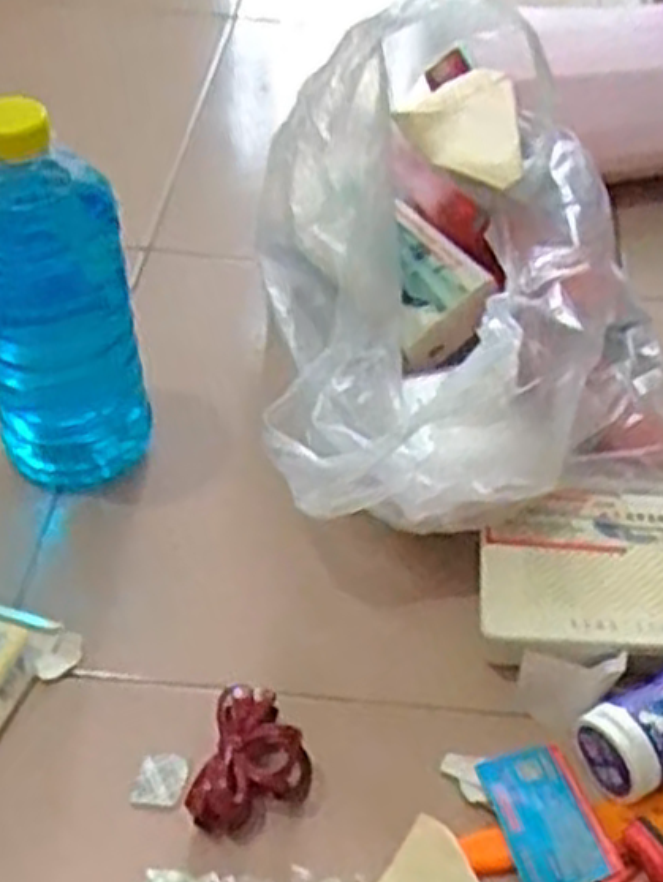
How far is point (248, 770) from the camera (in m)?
0.611
